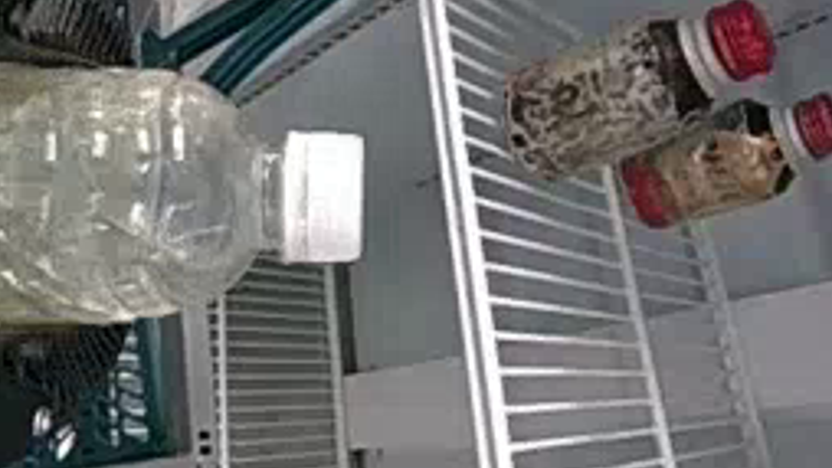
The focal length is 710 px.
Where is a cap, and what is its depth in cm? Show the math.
Position in the image: (322, 168)
Endpoints: (322, 135), (322, 260)
Size in pixels = 260 - 135 = 125 px
Actual size ≈ 2.8 cm
Distance = focal length · actual size / size in pixels = 710 · 2.8 / 125 = 15.9 cm
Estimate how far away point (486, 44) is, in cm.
47.2
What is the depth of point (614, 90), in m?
0.350
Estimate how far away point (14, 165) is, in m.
0.138
